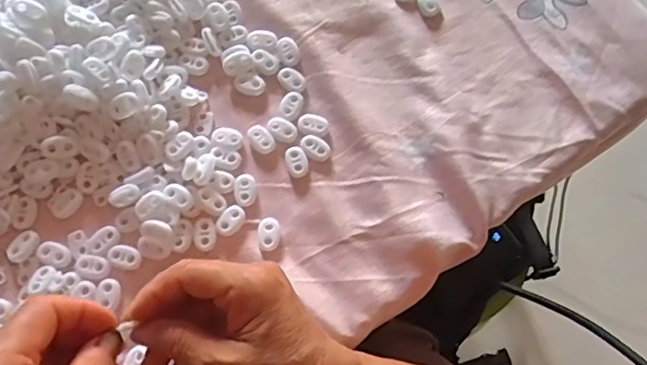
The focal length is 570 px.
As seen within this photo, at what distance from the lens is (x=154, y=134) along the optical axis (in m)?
0.391

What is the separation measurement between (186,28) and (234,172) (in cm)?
11.9

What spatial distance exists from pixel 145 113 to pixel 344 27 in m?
0.157

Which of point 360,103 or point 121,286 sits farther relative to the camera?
point 360,103

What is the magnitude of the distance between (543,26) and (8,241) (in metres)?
0.415

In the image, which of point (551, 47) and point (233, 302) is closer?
point (233, 302)

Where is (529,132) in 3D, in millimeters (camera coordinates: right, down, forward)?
(149, -35, 404)

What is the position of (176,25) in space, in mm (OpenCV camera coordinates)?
(-108, -116, 426)

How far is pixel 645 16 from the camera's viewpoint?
1.395 ft

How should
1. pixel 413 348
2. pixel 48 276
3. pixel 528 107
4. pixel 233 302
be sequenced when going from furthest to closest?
1. pixel 413 348
2. pixel 528 107
3. pixel 48 276
4. pixel 233 302

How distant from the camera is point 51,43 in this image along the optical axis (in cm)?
39.3

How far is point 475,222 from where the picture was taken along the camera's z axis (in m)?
0.382

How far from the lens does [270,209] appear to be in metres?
0.392

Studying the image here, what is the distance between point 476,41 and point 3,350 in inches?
14.33

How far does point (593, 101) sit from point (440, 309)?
335mm

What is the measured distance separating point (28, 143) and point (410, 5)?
0.293 meters

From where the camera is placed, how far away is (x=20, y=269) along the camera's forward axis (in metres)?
0.376

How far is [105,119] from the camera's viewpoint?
0.394m

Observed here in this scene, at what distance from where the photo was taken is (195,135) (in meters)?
0.404

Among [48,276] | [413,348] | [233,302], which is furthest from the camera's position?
[413,348]

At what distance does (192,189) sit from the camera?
38.5 cm

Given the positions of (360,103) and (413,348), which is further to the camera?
(413,348)

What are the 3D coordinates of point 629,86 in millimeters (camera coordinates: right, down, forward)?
(226, -70, 412)
